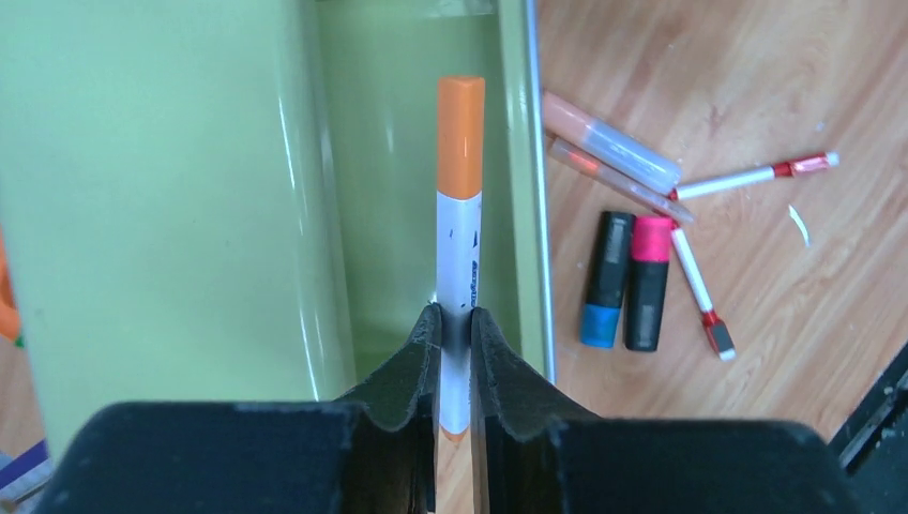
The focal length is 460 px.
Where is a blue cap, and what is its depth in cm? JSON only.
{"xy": [600, 316], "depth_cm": 35.4}
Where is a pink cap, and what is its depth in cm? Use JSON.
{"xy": [651, 241], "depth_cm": 34.2}
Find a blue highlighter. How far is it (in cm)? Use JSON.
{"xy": [609, 265], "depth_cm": 35.0}
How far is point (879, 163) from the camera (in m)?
0.33
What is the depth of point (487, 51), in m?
0.29
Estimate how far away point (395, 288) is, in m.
0.31
